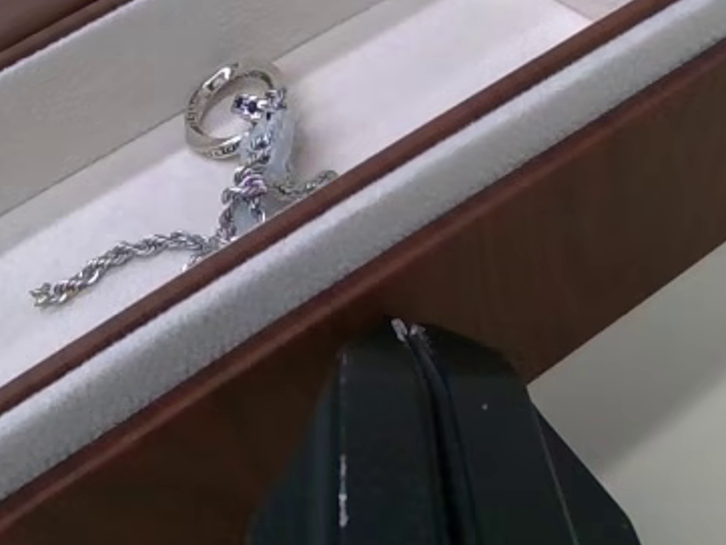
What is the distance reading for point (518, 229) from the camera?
0.103 metres

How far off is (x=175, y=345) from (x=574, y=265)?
61mm

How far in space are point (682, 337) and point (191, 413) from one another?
0.292 ft

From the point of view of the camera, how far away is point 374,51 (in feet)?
0.507

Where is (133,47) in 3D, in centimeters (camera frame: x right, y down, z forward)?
(-4.0, -3.9, 13.5)

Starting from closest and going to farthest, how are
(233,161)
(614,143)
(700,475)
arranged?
(614,143) → (700,475) → (233,161)

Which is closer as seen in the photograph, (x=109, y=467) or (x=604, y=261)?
(x=109, y=467)

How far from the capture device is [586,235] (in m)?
0.114

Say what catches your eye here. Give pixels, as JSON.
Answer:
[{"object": "short twisted chain", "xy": [143, 247]}]

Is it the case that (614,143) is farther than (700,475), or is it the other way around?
(700,475)

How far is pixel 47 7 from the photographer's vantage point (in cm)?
13.3

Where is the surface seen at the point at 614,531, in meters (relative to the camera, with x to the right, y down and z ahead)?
(0.021, 0.021, 0.064)

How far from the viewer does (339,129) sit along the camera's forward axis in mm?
145

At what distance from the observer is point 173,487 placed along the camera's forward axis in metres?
0.098

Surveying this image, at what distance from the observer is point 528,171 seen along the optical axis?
99 millimetres

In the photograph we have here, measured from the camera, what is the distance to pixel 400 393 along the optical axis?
82 millimetres

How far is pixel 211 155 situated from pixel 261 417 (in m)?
0.063
